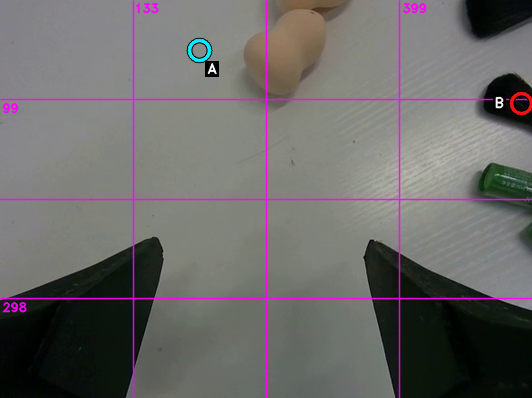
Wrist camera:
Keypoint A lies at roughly twenty-five centimetres from the camera.
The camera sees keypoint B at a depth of twenty centimetres.
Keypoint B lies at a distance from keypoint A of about twenty-one centimetres.
